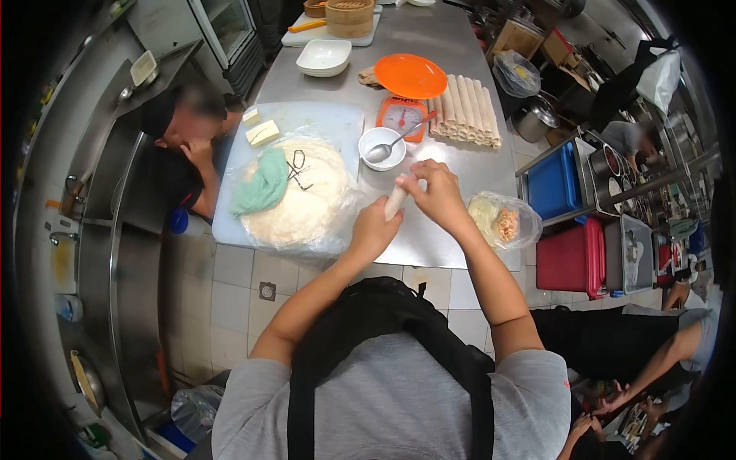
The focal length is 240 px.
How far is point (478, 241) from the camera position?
0.311 m

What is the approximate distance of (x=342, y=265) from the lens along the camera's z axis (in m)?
0.350

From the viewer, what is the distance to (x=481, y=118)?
53.3 centimetres

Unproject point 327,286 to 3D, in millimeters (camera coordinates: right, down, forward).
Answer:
(-67, 85, 348)

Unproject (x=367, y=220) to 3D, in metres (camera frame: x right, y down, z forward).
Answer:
(-0.007, -0.016, 0.381)

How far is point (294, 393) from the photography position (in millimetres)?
196

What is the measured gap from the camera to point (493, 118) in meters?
0.550

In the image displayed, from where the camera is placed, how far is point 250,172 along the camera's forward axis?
1.572 feet

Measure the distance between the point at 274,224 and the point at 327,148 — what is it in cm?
20.8

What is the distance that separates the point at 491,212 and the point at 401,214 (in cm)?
24.8

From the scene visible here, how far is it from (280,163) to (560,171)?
137.8cm

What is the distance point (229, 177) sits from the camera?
1.569 ft

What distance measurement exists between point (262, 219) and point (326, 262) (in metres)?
0.168

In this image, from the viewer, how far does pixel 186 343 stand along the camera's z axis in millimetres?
1099

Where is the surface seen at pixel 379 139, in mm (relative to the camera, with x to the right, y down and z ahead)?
(17, -212, 523)

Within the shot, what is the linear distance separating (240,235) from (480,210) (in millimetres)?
557

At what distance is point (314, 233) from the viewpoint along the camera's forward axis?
1.555 feet

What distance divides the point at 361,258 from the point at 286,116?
0.437m
